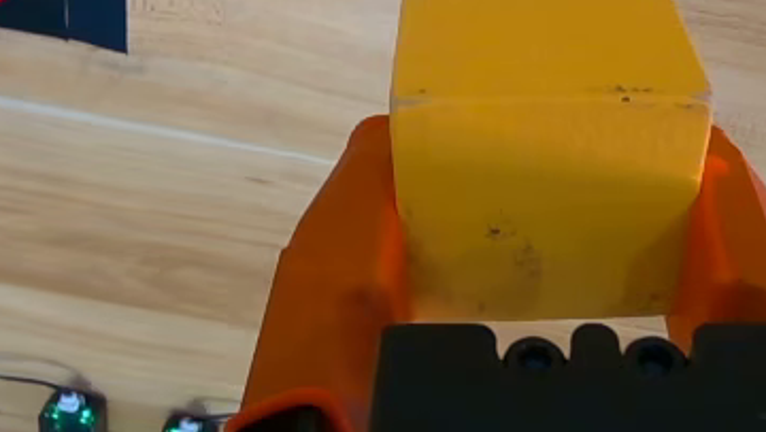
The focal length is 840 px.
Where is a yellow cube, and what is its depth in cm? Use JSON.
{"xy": [550, 84], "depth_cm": 11.2}
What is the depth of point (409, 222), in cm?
12.2
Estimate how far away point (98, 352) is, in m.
0.353
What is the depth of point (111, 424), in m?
0.377
